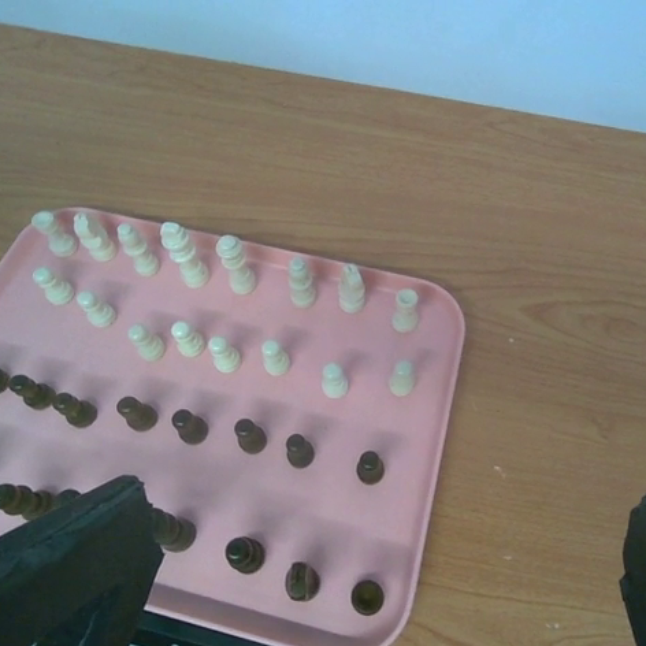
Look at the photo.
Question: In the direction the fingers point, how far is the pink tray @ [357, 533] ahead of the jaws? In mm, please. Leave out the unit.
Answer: 141

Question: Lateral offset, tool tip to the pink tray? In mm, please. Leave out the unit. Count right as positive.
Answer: -20

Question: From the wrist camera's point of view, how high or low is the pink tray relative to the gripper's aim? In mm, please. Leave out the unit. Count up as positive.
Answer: -153

